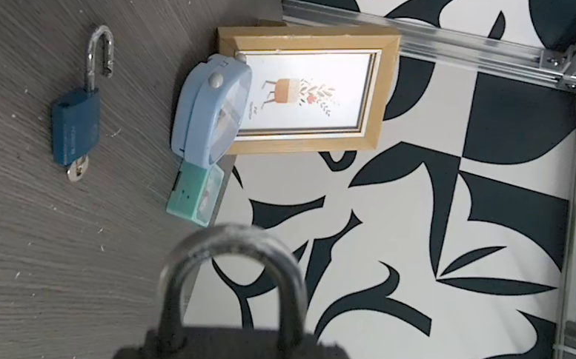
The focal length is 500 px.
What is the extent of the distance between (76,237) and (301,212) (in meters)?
0.428

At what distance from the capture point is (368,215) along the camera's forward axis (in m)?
0.731

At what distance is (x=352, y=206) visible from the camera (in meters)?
0.737

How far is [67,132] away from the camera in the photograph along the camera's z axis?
0.914 ft

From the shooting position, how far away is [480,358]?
676 mm

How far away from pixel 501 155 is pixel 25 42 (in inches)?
25.75

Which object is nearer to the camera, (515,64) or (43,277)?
(43,277)

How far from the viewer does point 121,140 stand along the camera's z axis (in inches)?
14.48

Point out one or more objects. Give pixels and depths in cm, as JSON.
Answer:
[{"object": "blue padlock", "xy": [75, 131], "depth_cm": 28.4}]

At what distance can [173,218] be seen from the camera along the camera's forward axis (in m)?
0.522

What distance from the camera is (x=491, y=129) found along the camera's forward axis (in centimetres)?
74.4

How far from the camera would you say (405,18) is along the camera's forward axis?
757 millimetres

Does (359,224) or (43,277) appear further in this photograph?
(359,224)

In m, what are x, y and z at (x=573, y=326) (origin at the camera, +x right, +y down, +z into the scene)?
(0.321, 0.150, 0.655)

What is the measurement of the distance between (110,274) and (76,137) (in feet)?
0.531

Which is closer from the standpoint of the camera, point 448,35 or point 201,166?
point 201,166

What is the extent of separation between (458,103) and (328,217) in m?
0.248

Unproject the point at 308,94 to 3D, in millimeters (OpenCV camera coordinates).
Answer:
(20, -93, 560)
